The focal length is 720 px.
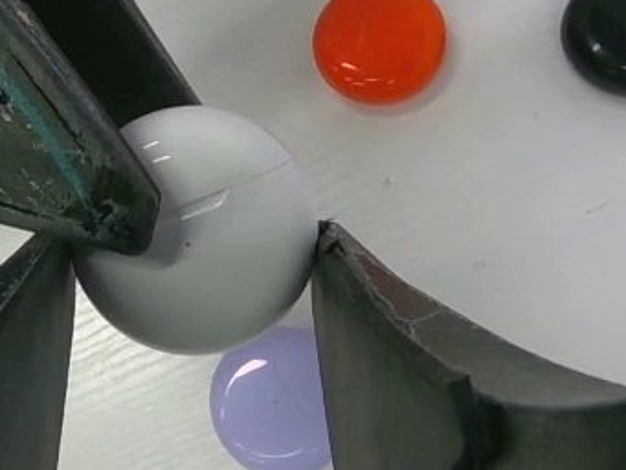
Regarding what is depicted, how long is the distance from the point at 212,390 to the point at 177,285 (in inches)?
4.84

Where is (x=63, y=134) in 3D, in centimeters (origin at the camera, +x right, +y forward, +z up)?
(-4.2, 11.4, 1.7)

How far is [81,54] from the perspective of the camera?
151 millimetres

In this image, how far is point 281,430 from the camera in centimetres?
24.0

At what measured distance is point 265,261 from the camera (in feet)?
0.44

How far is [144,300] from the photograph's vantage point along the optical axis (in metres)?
0.13

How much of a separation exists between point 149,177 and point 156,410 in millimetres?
161

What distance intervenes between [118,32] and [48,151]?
0.148 feet

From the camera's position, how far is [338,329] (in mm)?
117

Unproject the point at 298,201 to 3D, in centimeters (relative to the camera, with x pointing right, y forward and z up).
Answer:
(-0.3, 13.6, 0.7)

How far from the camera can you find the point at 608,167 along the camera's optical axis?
0.26 meters

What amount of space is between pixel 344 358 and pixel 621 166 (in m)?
0.19

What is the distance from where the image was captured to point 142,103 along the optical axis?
0.16 meters

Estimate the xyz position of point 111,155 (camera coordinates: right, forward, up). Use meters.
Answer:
(-0.034, 0.117, 0.013)

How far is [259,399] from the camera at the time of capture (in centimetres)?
24.2

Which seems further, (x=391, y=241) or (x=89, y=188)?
(x=391, y=241)

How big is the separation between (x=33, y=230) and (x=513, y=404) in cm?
9.4

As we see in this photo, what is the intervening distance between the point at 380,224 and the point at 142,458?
121 mm

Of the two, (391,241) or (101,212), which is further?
(391,241)

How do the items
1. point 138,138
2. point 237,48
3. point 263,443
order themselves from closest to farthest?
point 138,138 < point 263,443 < point 237,48

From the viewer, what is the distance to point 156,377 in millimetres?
267

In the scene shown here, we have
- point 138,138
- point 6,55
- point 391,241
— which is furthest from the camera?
point 391,241

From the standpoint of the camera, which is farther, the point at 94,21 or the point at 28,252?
the point at 94,21
